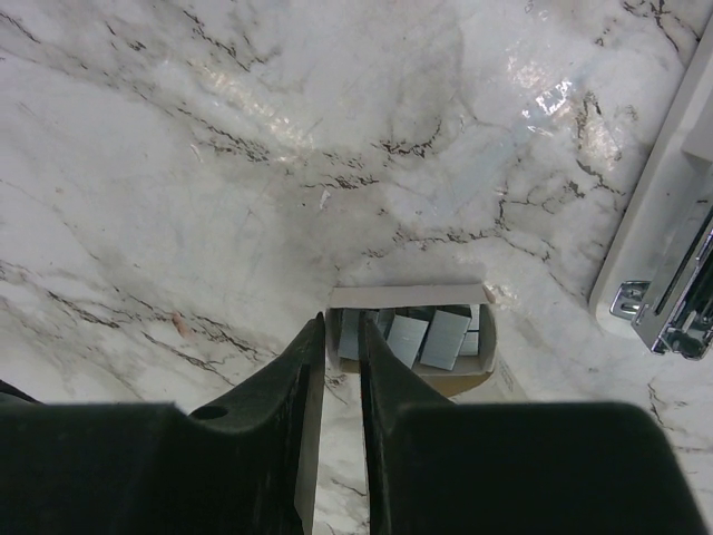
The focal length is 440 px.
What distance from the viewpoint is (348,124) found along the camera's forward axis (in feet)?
0.436

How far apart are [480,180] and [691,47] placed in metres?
0.063

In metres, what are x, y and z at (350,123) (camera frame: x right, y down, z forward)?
(-0.003, -0.045, 0.133)

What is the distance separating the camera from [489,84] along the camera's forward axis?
124mm

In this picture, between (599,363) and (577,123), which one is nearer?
(577,123)

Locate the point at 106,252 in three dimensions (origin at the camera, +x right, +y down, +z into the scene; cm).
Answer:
(-9.6, -0.7, 16.4)

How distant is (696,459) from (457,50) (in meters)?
0.193

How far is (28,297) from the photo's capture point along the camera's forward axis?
178 millimetres

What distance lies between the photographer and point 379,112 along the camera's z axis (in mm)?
130

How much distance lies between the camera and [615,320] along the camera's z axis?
5.65 inches

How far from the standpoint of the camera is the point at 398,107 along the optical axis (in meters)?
0.129

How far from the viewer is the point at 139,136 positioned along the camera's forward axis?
0.463ft

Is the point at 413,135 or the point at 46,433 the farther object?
the point at 413,135

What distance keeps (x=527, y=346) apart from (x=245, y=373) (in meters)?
0.115

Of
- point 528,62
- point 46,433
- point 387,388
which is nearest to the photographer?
point 46,433

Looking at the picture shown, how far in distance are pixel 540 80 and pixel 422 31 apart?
3.6 centimetres

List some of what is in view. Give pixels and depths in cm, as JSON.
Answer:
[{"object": "small open cardboard box", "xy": [407, 295], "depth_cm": 15.2}, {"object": "staples", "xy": [446, 338], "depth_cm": 15.4}, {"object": "stapler", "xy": [668, 213], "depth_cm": 12.6}]

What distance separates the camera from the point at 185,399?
0.647 feet
